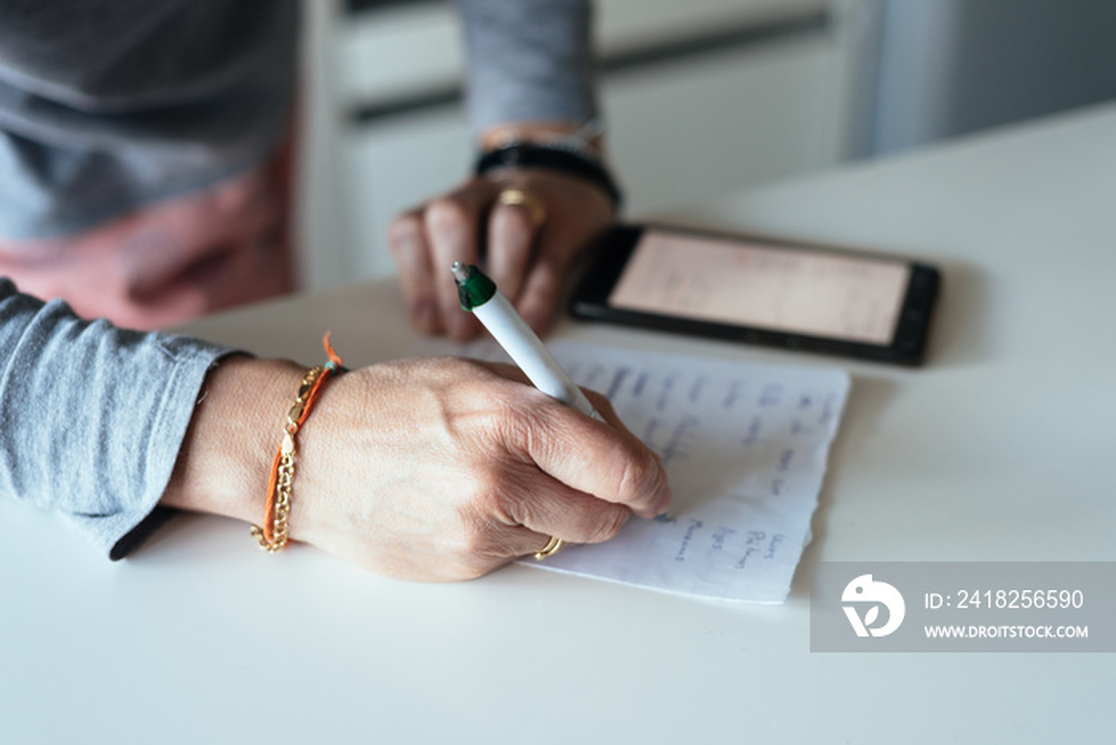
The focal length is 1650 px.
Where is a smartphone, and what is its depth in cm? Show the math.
Position in the image: (759, 292)
Edge pixels: (587, 273), (928, 311)
Size in the image = √((928 - 587)² + (311 - 273)²) = 343 px
Actual size ≈ 13.2 cm
Depth = focal length × actual size / size in the image = 1650 × 13.2 / 343 = 63.5 cm
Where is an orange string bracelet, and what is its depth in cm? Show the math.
Position in the image: (287, 453)
Edge pixels: (262, 547), (327, 332)
Size in the image = √((327 - 262)² + (547 - 332)²) = 225 px
Actual size ≈ 7.1 cm
Depth = focal length × actual size / size in the image = 1650 × 7.1 / 225 = 52.1 cm
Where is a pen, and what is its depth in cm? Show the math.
Position in the image: (517, 338)
Edge pixels: (453, 262), (598, 420)
Size in the image = √((598 - 453)² + (420 - 262)²) = 214 px
Actual size ≈ 6.3 cm
Depth = focal length × actual size / size in the image = 1650 × 6.3 / 214 = 48.6 cm
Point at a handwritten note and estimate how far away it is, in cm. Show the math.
Position in the image: (711, 468)
Edge pixels: (574, 343), (797, 560)
Size in the image = √((797 - 574)² + (560 - 343)²) = 311 px
Actual size ≈ 10.4 cm
Depth = focal length × actual size / size in the image = 1650 × 10.4 / 311 = 55.2 cm
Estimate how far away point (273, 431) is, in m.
0.524
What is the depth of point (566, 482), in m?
0.503
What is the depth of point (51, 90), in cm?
63.7
